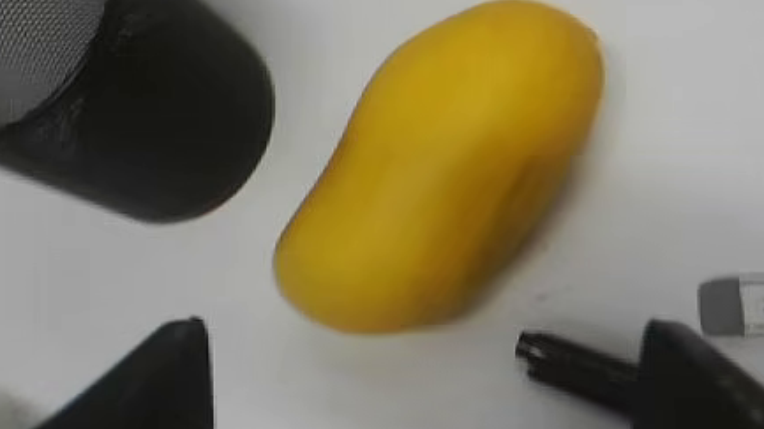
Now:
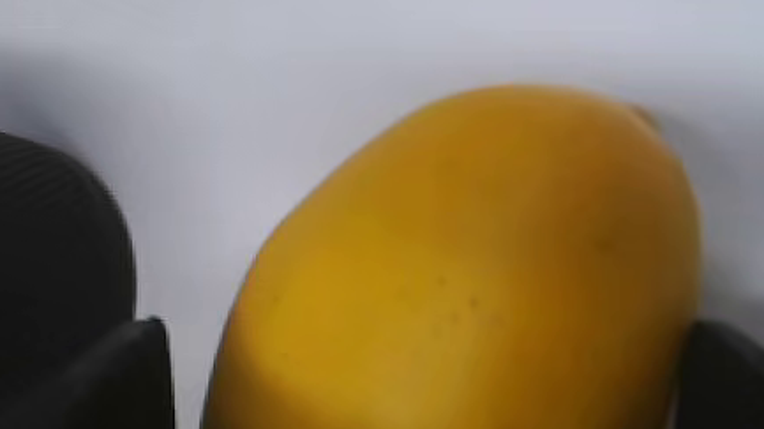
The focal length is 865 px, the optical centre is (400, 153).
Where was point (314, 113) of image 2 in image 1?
[372, 12]
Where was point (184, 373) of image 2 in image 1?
[288, 149]
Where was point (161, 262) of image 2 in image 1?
[276, 90]
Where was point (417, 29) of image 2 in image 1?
out of view
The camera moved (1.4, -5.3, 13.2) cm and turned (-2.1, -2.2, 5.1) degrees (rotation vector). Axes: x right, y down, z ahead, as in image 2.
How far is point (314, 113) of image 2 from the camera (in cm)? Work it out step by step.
In image 1: (372, 12)
Lens distortion: small
Corrected for the turn = (372, 12) rotated by (2.1, 2.2, -5.1) degrees = (391, -19)
Shift in y = -19 - 113 = -132 px
Pixels from centre = -19 - 153 = -172 px
Depth = (focal length × move down - pixels from centre × move ahead) / shift = (865 × (-5.3) - (-172) × 13.2) / (-132) = (-4584.5 - (-2270.4)) / (-132) = -2314.1 / (-132) = 17.5 cm
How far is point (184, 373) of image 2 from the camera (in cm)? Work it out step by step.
In image 1: (288, 149)
Lens distortion: small
Corrected for the turn = (288, 149) rotated by (2.1, 2.2, -5.1) degrees = (320, 126)
Shift in y = 126 - 373 = -247 px
Pixels from centre = 126 - 153 = -27 px
Depth = (focal length × move down - pixels from centre × move ahead) / shift = (865 × (-5.3) - (-27) × 13.2) / (-247) = (-4584.5 - (-356.4)) / (-247) = -4228.1 / (-247) = 17.1 cm
